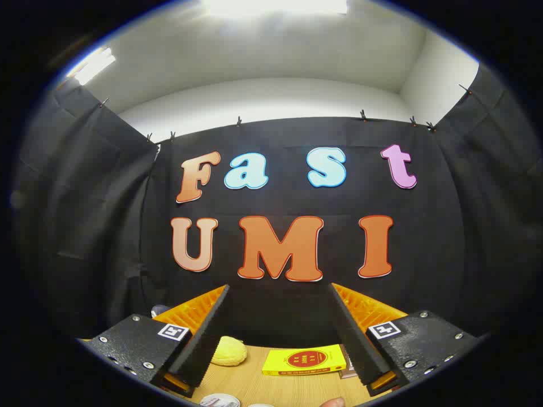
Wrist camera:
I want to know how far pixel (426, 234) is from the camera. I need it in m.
Its depth is about 0.622 m.
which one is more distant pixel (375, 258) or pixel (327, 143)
The farther one is pixel (327, 143).
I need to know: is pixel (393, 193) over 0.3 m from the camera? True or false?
true
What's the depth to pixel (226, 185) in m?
0.915 m or so.
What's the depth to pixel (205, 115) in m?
I'd estimate 1.639 m.
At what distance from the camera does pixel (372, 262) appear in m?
Approximately 0.644 m.
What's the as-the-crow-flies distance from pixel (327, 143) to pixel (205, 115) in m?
Close to 1.415 m.
